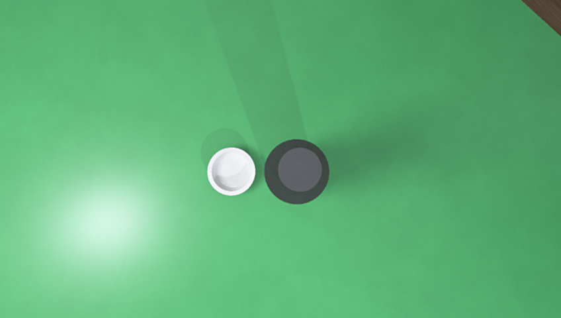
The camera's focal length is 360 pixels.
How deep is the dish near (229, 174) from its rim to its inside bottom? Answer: about 10 mm
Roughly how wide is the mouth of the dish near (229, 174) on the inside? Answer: about 44 mm
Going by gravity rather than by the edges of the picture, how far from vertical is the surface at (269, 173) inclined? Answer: about 22 deg
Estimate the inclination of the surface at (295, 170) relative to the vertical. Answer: about 90 deg
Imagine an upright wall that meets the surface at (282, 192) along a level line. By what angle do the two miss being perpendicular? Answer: about 68 deg
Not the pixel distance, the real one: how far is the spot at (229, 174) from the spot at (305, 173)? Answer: about 184 mm
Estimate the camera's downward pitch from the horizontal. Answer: about 87 deg
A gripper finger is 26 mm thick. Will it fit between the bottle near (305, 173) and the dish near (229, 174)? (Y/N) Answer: N
